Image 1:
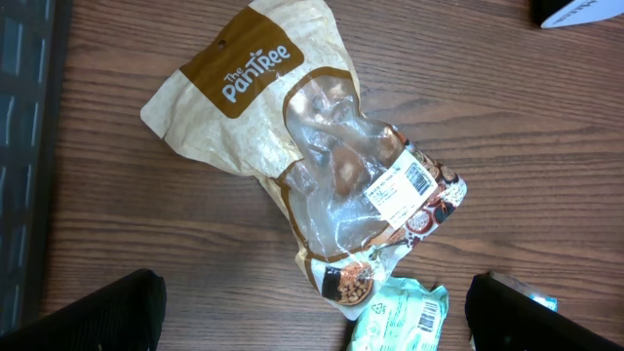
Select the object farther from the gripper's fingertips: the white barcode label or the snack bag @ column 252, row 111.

white barcode label

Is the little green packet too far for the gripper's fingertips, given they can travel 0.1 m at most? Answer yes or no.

Yes

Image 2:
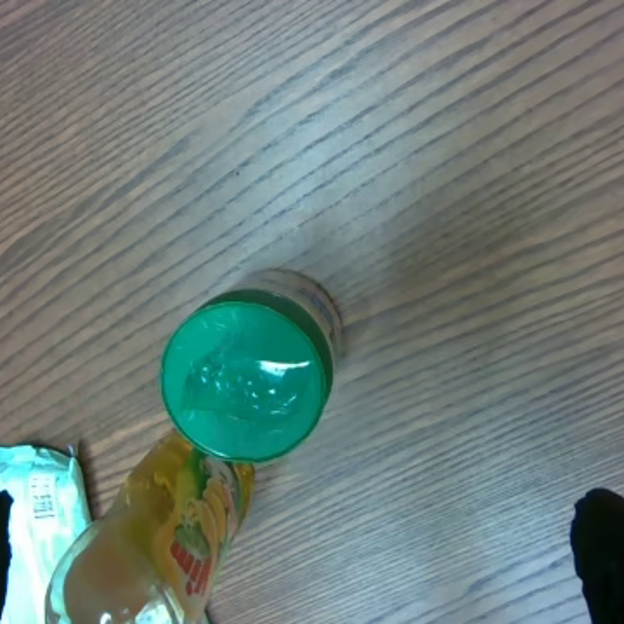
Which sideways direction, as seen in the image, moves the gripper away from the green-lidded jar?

right

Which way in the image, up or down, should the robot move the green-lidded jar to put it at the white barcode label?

down

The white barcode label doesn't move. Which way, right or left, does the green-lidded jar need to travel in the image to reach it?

left

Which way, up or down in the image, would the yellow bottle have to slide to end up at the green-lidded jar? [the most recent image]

up

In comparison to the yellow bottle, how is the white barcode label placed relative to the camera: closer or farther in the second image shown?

farther

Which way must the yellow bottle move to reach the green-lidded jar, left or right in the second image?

right

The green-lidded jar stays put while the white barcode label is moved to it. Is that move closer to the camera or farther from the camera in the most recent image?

closer

